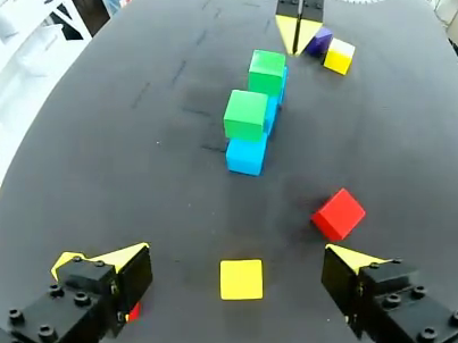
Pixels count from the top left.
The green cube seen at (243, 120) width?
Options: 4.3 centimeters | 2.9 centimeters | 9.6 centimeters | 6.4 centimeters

2.9 centimeters

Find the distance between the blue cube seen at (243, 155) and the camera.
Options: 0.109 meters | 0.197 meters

0.197 meters

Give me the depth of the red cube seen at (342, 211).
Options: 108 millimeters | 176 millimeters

176 millimeters

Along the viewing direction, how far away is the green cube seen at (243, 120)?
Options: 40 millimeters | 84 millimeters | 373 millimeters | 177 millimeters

177 millimeters

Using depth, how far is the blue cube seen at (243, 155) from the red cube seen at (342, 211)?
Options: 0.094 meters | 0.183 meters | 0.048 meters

0.094 meters

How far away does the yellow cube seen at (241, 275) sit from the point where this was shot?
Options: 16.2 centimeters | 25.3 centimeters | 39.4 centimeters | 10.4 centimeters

16.2 centimeters

